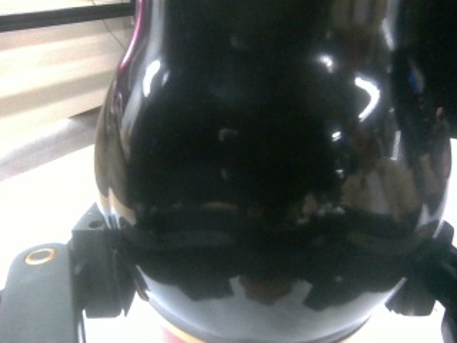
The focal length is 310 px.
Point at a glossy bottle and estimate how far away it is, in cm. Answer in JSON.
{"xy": [273, 147], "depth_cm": 5.1}
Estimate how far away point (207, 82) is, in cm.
5.2
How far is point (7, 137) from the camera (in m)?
1.27
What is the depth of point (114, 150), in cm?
6.4
